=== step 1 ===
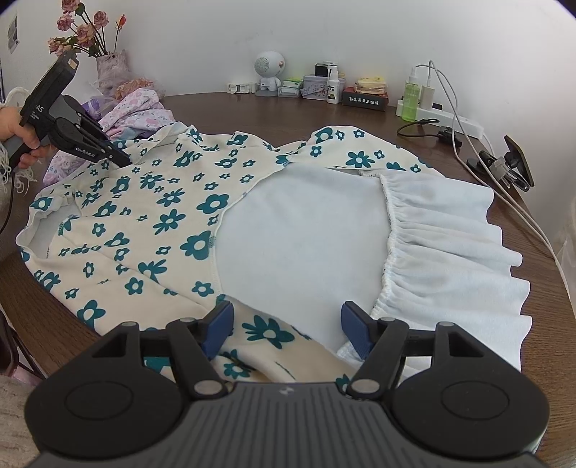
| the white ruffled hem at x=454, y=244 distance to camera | 19 centimeters |
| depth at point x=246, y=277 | 19 centimeters |
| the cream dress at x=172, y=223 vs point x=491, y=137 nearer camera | the cream dress at x=172, y=223 |
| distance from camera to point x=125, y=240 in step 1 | 21 centimeters |
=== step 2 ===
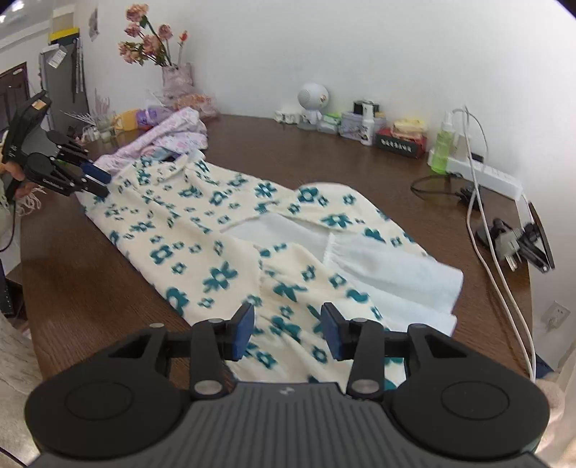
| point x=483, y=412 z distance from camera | 4 centimeters |
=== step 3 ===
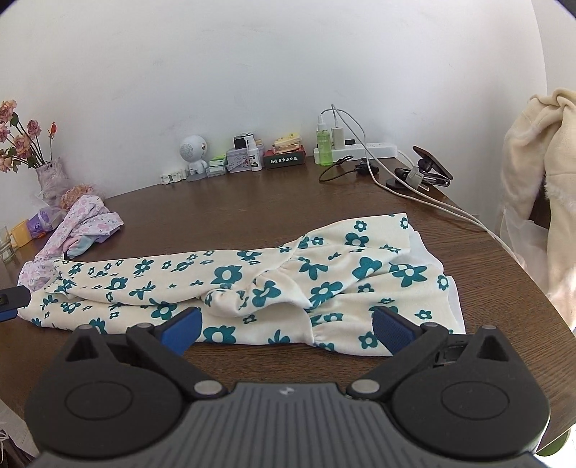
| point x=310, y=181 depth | 54 centimeters |
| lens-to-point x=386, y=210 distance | 38 centimeters |
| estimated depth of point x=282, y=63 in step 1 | 60 centimeters |
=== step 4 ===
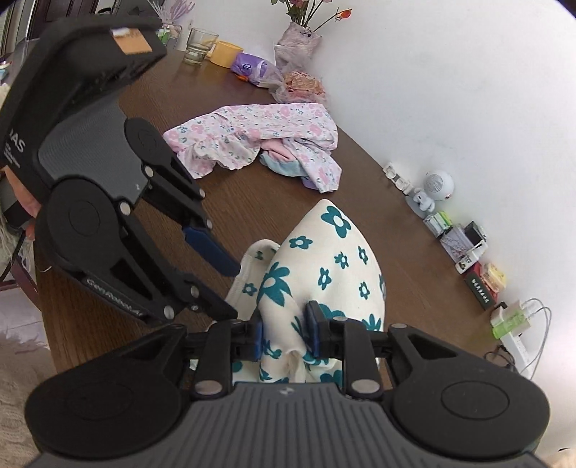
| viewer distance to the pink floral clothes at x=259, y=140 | 41 centimeters |
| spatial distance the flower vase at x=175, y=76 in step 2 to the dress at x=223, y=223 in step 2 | 96 centimeters |
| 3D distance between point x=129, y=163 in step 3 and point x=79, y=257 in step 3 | 51 centimeters |
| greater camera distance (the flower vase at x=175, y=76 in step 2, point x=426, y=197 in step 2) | the flower vase at x=175, y=76 in step 2 |
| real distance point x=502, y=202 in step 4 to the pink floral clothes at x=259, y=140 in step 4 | 60 centimeters |
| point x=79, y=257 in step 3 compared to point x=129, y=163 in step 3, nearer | point x=79, y=257 in step 3 |
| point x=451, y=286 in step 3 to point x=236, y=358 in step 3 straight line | 19 centimeters |
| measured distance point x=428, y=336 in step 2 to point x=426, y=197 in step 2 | 37 centimeters |
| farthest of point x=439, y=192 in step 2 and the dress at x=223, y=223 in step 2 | point x=439, y=192 in step 2 |
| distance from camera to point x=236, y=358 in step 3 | 20 centimeters |
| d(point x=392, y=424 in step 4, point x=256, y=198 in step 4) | 32 centimeters |
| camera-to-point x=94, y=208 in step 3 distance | 49 centimeters |
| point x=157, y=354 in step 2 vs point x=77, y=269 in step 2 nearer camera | point x=157, y=354 in step 2 |
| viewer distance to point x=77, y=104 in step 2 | 205 centimeters |
